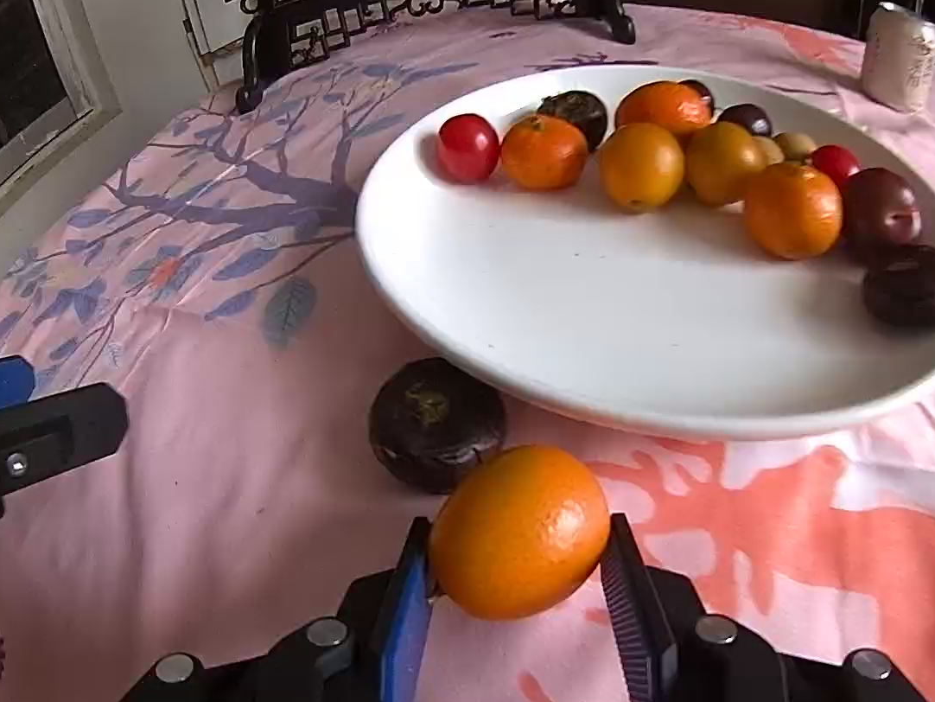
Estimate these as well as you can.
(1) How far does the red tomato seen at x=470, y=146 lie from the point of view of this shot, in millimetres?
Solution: 218
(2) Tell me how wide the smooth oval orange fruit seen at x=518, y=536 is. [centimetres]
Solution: 3.9
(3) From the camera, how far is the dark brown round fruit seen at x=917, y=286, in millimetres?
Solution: 143
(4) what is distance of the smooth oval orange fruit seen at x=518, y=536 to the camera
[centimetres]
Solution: 10.0
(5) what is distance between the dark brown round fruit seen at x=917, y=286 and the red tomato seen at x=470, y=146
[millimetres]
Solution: 190
